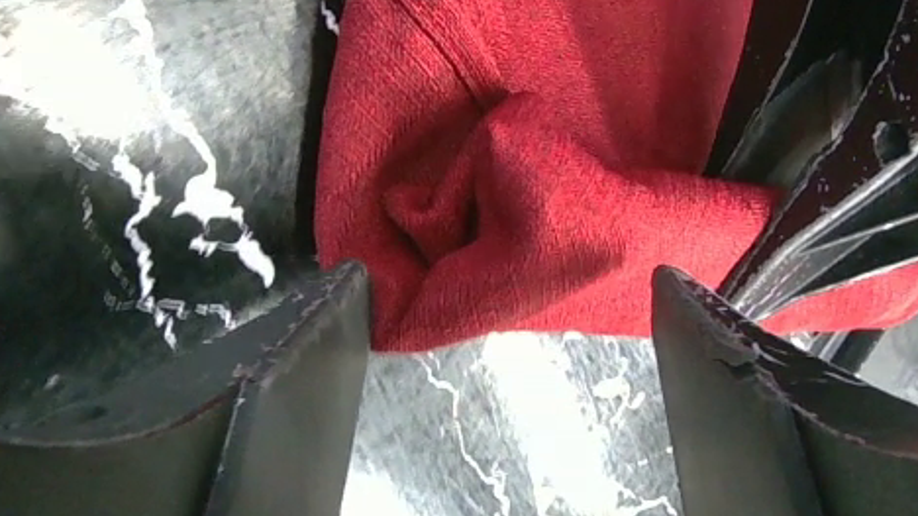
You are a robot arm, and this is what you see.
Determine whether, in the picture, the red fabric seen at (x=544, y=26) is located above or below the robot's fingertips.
above
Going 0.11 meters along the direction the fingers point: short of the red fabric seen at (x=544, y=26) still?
nope
